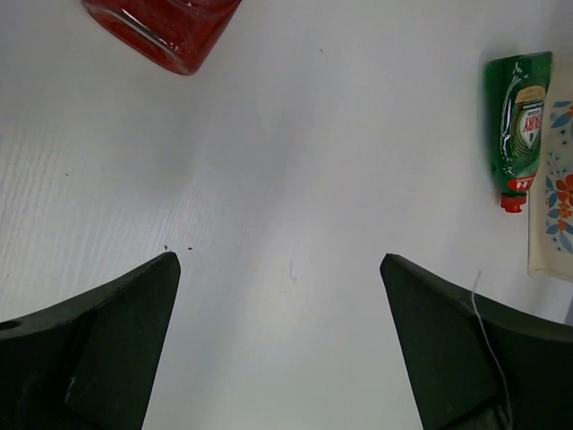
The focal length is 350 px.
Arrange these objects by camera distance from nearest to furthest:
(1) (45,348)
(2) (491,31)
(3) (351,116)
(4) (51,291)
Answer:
(1) (45,348)
(4) (51,291)
(3) (351,116)
(2) (491,31)

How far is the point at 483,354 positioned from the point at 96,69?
0.961ft

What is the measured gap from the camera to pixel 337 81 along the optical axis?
13.76 inches

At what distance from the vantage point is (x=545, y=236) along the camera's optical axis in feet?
1.780

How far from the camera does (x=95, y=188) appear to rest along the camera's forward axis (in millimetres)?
269

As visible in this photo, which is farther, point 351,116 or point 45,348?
point 351,116

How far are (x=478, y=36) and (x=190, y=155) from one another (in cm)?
38.7

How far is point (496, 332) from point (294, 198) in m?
0.284

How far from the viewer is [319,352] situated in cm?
40.3

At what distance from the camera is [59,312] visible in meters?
0.085

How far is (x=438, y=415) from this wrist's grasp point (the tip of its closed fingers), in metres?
0.077

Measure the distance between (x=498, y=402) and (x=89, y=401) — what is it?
0.092 metres

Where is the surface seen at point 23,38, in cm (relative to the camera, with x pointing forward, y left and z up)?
(23.4, 17.8, 12.1)

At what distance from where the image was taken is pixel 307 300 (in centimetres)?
38.1

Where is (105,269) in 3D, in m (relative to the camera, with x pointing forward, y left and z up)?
(0.283, 0.149, -0.041)

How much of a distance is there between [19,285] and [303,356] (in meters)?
0.278

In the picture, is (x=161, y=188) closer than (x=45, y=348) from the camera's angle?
No

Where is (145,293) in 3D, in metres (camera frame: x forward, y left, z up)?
(0.114, 0.047, -0.025)

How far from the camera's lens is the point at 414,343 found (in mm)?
116

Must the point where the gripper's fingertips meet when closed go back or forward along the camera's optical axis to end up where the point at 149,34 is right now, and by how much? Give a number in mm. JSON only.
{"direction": "forward", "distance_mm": 79}

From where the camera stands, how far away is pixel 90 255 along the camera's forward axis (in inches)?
10.87

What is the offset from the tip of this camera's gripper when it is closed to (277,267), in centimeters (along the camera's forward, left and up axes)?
(20.8, 0.8, -3.1)

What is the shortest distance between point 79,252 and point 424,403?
26.5 cm

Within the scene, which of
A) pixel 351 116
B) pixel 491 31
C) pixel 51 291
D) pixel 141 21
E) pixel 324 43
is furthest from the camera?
pixel 491 31

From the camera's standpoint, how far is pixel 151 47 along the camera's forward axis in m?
0.243

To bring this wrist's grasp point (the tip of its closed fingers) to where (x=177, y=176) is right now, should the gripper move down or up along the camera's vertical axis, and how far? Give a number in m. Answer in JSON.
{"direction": "up", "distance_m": 0.054}

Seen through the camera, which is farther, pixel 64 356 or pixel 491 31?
pixel 491 31
